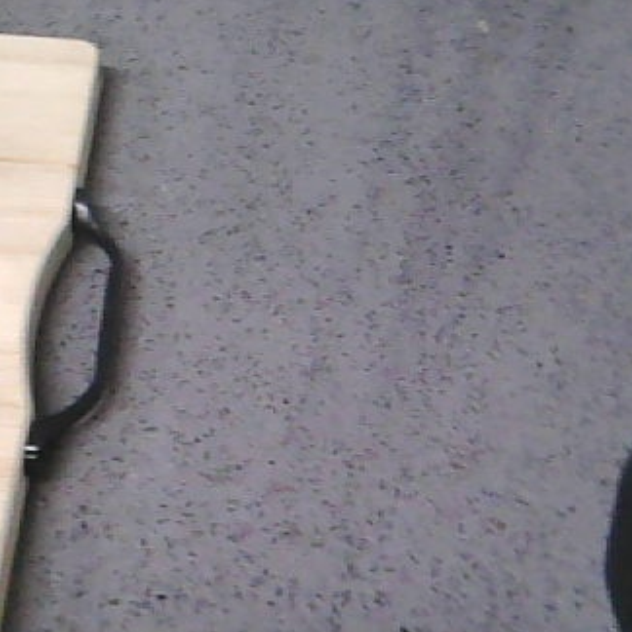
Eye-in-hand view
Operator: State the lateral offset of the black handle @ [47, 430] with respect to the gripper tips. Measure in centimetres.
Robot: Maybe 7.3 cm left.
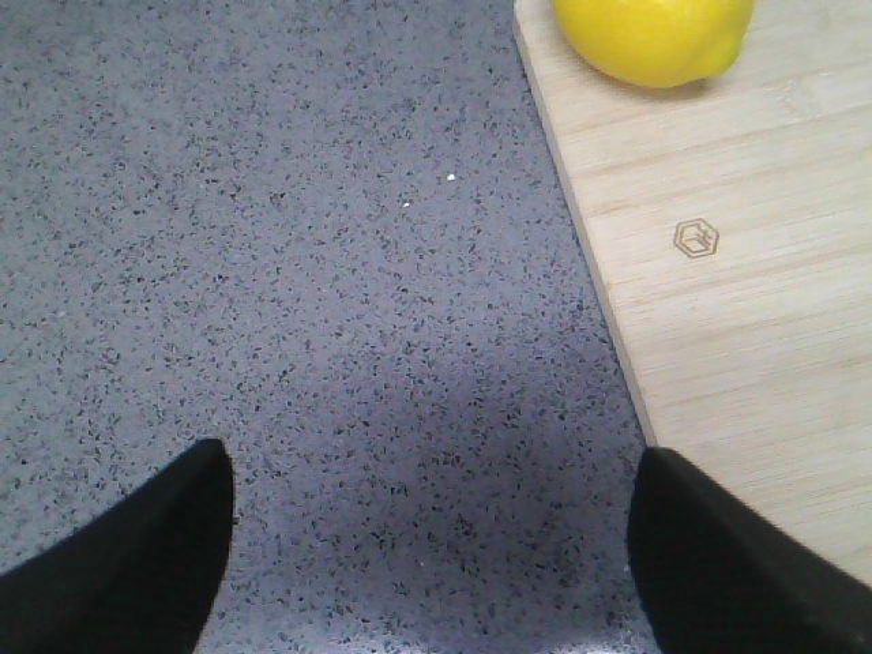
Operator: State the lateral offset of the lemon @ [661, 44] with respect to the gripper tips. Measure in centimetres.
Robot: Maybe 8.5 cm right.
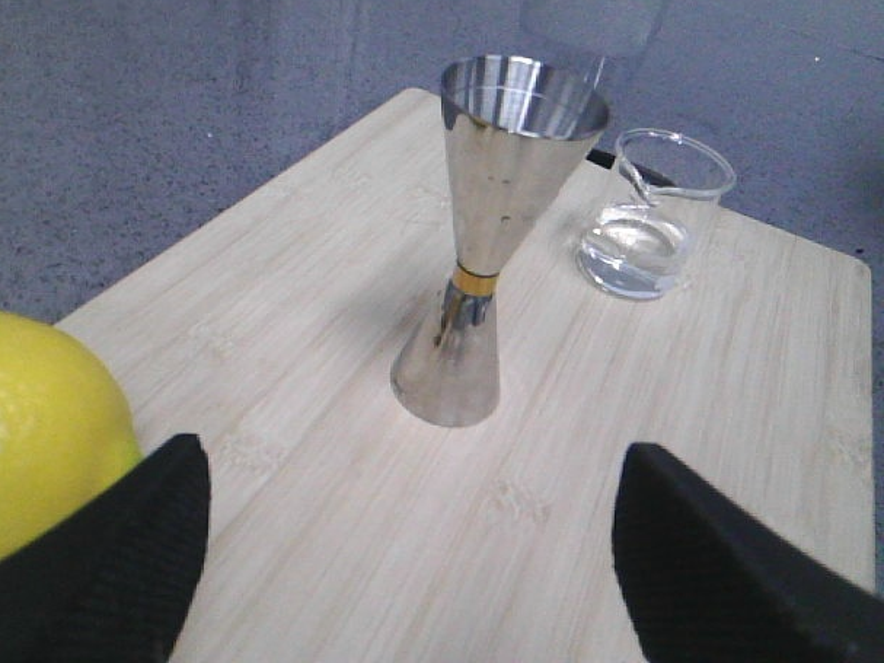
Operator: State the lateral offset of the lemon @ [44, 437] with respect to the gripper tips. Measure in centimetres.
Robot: Maybe 8.1 cm left.
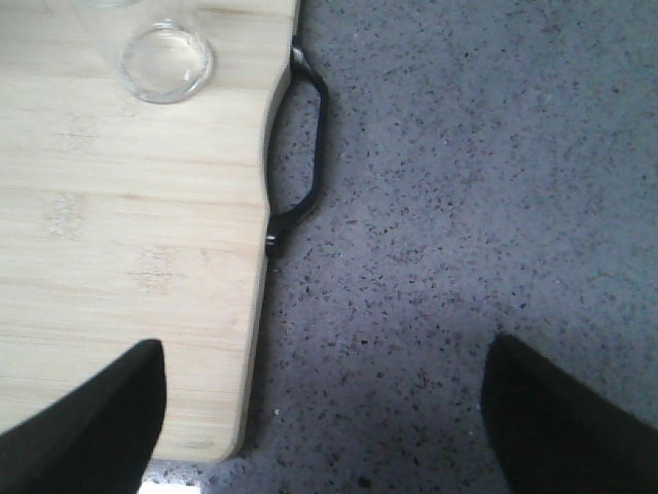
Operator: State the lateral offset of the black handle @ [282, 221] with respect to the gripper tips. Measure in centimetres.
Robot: Maybe 2.1 cm left.
